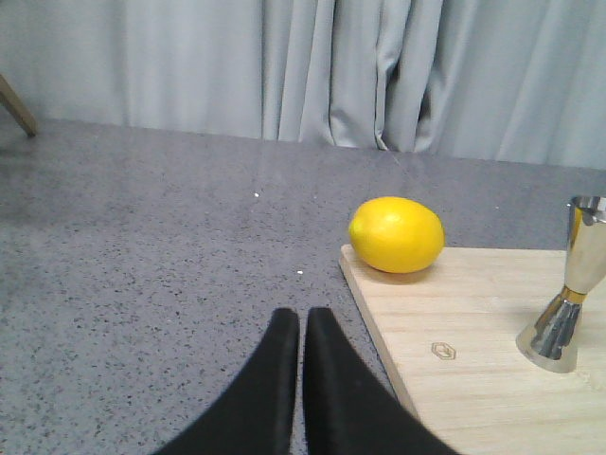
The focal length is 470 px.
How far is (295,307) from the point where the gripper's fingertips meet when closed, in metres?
0.26

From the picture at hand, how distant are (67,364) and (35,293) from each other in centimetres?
8.1

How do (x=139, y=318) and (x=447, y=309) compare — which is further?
(x=447, y=309)

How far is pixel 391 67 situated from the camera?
68.3cm

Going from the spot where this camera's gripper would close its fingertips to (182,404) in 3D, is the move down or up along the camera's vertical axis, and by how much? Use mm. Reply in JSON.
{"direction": "down", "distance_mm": 84}

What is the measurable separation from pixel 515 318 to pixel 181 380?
0.847 feet

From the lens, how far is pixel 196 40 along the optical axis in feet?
2.14

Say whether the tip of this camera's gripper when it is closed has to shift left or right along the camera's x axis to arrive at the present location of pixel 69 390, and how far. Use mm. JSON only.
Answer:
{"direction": "left", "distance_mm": 138}

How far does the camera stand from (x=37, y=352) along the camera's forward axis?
300mm

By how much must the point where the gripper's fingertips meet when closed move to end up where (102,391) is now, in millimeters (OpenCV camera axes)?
(-119, 76, 164)

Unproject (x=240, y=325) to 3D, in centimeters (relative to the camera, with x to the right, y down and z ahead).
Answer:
(-4.6, 8.7, 34.7)

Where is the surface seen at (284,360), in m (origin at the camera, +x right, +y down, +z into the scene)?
(-0.004, 0.028, 0.088)

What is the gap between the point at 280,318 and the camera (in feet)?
0.35

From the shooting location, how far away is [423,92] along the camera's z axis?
714 mm

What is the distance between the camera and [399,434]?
0.07 meters

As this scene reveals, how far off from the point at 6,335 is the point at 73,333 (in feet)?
0.13

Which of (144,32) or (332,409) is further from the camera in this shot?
(144,32)

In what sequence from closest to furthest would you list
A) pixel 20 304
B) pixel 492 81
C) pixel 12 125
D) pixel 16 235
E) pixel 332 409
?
pixel 332 409 < pixel 20 304 < pixel 16 235 < pixel 12 125 < pixel 492 81

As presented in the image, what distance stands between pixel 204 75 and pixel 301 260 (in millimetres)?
365

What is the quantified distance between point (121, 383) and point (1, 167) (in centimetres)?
35.2

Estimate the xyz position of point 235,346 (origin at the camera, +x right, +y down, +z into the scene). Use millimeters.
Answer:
(-48, 97, 328)

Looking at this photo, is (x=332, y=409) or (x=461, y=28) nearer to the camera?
(x=332, y=409)

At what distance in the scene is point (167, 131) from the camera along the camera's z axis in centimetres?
69.4

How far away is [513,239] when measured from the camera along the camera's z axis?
1.784 feet

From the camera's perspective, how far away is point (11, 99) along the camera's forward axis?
1.731ft

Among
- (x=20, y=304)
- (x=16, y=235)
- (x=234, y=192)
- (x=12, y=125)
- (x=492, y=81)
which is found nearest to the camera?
(x=20, y=304)

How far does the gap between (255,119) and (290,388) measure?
66.0 cm
